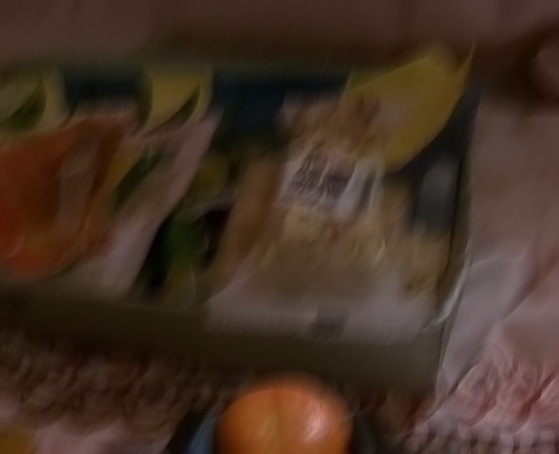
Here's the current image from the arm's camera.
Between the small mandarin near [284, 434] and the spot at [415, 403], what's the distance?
about 3.9 inches
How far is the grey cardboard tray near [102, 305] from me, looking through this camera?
about 8.8 inches
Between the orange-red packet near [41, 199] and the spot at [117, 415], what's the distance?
about 3.8 inches
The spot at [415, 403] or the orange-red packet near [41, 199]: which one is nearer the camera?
the spot at [415, 403]
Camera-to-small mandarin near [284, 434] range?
about 4.8 inches
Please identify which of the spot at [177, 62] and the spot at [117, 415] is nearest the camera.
the spot at [117, 415]
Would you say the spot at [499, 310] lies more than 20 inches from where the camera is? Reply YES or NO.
NO
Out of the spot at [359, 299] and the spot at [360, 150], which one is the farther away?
the spot at [360, 150]
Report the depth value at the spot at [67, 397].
about 9.1 inches
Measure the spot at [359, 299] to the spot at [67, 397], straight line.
about 4.8 inches
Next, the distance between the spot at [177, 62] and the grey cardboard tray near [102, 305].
about 10.7 inches
